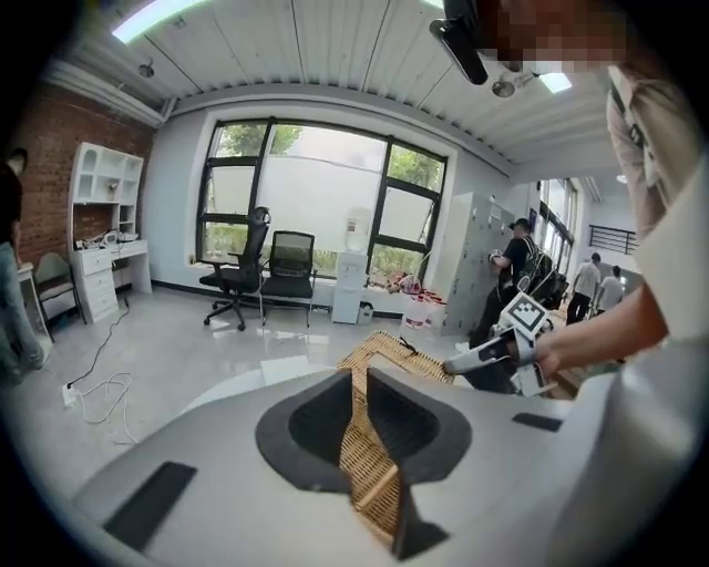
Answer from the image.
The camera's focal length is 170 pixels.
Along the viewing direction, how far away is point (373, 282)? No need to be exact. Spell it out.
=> two hundred thirty-seven centimetres
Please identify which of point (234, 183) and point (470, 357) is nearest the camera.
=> point (470, 357)
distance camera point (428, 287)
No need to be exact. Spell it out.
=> two hundred thirty-eight centimetres
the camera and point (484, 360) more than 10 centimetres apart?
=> yes
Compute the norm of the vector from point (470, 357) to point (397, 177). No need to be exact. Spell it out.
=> two hundred fifty-five centimetres
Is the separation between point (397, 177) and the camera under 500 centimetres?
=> yes
